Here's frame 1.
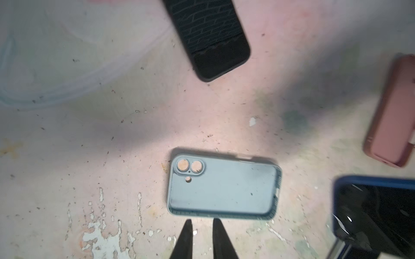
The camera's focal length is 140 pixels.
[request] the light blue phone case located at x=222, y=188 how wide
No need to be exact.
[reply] 8 cm.
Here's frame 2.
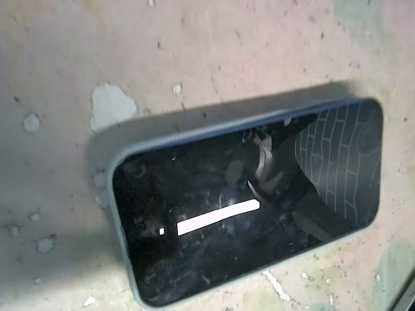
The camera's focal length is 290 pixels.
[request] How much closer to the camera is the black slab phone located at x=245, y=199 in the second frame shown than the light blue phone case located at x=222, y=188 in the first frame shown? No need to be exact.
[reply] 6 cm.
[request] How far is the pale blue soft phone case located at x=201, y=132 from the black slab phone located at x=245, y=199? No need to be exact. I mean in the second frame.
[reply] 4 cm.
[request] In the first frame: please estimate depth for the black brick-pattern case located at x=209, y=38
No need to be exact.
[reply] 17 cm.
